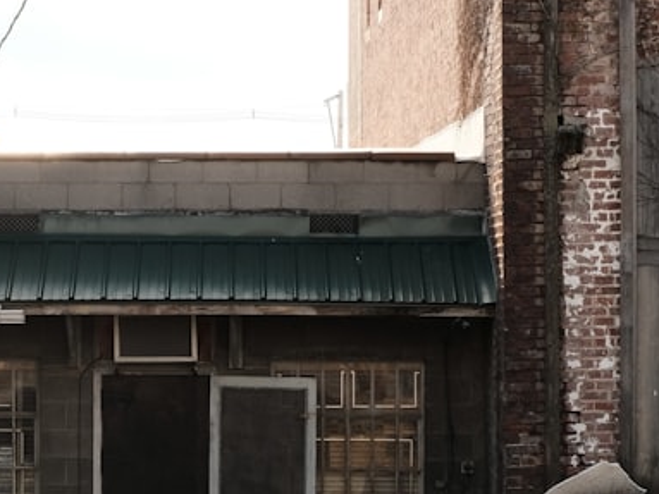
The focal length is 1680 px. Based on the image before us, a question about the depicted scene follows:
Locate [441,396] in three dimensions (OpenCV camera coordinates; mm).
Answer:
(939, 1267, 14308)

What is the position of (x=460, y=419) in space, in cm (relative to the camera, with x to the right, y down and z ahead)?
(110, 145, 1428)

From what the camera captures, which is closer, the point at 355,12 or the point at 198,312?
the point at 198,312

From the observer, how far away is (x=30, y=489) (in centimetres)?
1407

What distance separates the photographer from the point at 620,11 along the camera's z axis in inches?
536

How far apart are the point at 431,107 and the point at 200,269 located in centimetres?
461

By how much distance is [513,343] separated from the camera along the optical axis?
13584mm

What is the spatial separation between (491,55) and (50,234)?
396cm

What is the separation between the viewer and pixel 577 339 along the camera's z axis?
44.7ft

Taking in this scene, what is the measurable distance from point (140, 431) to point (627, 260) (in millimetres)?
4233

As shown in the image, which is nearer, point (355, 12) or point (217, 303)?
point (217, 303)

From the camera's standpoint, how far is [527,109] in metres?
13.6

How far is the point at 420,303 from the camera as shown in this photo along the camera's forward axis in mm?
13734

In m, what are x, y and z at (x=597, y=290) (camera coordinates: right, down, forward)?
(2.12, 0.35, 13.64)

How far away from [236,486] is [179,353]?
123 centimetres

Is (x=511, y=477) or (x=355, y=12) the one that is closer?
(x=511, y=477)

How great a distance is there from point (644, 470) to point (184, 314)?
3876mm

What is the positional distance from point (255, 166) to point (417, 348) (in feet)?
6.86

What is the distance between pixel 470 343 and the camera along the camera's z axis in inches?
564

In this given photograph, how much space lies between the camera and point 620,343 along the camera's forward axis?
13642mm

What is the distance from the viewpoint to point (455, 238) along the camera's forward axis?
47.4ft
